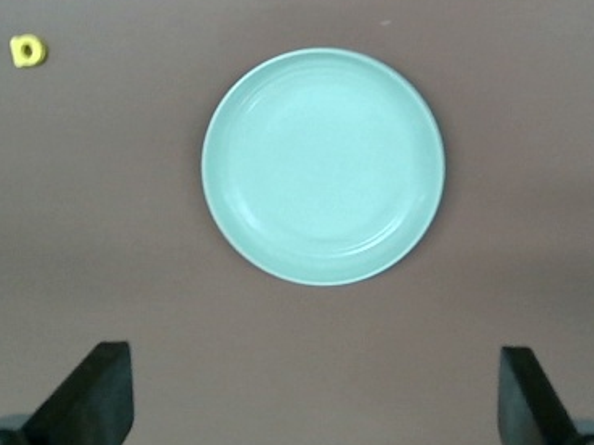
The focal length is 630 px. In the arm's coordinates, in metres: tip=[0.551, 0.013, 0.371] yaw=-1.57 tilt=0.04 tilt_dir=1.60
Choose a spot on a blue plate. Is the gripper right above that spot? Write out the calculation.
Blue plate: at (323, 150)
Where the gripper would land: (361, 152)
Offset right in the image ≈ -0.032 m
Offset up in the image ≈ 0.002 m
Image right, in the arm's axes = (cos(yaw), sin(yaw)) = (cos(-1.57), sin(-1.57)) = (0.001, -1.000)
Image up, in the arm's axes = (-sin(yaw), cos(yaw)) = (1.000, 0.001)
Move = offset right * image right + offset up * image up = -0.032 * (0.001, -1.000) + 0.002 * (1.000, 0.001) = (0.002, 0.032) m
Goal = tip + move = (0.551, 0.013) + (0.002, 0.032) = (0.553, 0.045) m
Length of the move = sqrt(0.002^2 + 0.032^2) = 0.032 m
Lined up (within 0.02 m)? 0.032 >= 0.02, so no
